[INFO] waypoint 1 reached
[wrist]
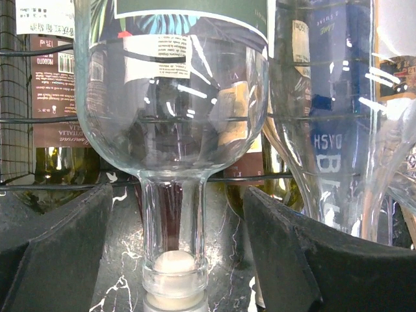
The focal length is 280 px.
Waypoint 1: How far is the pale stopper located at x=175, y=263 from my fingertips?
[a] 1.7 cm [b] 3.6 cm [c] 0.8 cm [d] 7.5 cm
b
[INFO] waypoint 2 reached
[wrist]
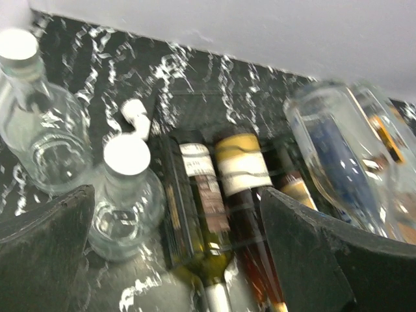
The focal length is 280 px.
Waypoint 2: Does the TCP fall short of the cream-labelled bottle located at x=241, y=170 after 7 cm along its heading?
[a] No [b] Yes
b
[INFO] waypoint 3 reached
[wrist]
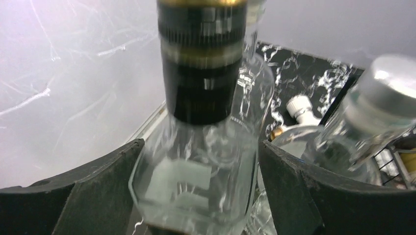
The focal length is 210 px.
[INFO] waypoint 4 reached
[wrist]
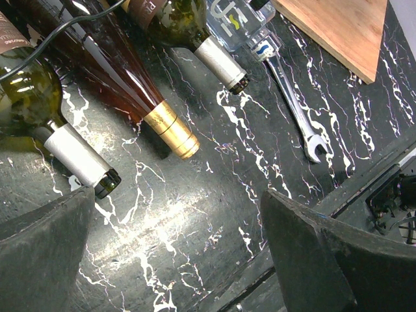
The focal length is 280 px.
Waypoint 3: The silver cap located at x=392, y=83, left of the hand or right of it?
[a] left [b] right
b
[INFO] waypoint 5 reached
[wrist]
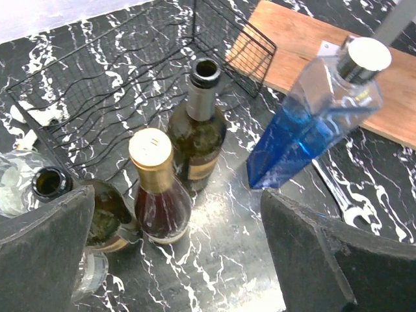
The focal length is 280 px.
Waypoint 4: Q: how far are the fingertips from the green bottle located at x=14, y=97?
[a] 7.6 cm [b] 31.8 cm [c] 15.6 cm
c
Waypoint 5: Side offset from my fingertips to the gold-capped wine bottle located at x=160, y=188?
left by 1.4 cm
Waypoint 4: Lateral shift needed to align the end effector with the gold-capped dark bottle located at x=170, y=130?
left by 0.8 cm
